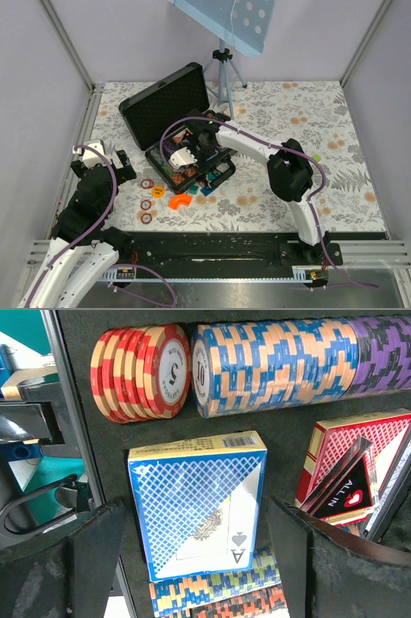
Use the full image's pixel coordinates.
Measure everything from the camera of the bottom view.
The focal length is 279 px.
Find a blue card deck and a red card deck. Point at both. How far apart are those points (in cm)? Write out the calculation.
Blue card deck: pixel (198, 496), depth ≈ 14.2 cm
Red card deck: pixel (343, 445), depth ≈ 16.1 cm
Gap in the image plane ≈ 8.9 cm
Depth gap = 16.1 - 14.2 = 1.9 cm
Distance = √(gap in the image plane² + depth gap²) = √(8.9² + 1.9²) = 9.1 cm
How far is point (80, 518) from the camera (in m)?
0.108
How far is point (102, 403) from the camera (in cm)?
10.7
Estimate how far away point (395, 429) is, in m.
0.167
